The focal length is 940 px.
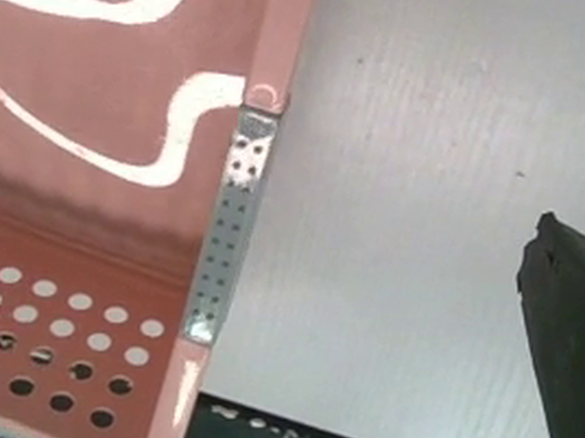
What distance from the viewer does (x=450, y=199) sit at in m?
0.328

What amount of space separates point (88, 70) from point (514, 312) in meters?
0.176

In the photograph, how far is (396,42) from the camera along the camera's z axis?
30.3cm

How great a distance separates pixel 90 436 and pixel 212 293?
8.4 cm

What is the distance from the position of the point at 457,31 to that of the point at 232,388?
18.2cm

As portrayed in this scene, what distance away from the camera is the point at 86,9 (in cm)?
32.1

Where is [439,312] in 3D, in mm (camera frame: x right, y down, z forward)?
(54, 34, 354)

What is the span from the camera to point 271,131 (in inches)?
9.28

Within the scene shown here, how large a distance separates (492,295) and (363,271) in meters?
0.047

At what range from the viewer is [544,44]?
29.3 cm

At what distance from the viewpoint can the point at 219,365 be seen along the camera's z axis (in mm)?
393

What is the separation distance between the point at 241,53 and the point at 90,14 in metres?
0.055

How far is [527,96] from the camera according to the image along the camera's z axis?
30.3cm

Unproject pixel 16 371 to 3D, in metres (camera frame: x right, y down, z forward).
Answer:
(-0.096, 0.052, 0.329)

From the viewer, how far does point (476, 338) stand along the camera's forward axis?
1.171ft

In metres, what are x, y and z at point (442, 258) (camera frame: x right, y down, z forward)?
(0.053, 0.013, 0.342)

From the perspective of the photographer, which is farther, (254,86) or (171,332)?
(171,332)

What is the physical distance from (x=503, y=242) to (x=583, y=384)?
21.4 centimetres

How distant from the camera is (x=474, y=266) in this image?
0.341m
